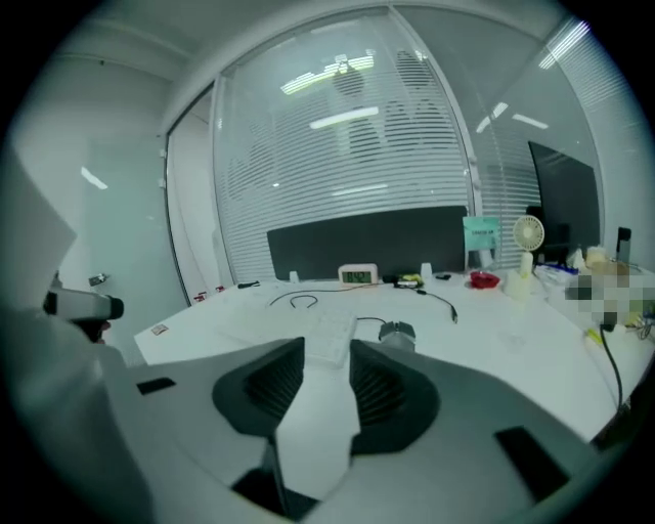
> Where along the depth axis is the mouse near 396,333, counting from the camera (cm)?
around 23.5 cm
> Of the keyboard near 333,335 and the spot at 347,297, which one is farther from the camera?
the spot at 347,297
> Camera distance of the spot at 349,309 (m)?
around 0.410 m
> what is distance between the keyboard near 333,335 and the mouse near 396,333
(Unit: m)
around 0.114 m
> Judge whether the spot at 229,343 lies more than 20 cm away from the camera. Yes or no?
yes
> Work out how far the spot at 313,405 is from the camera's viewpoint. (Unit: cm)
around 16.3 cm
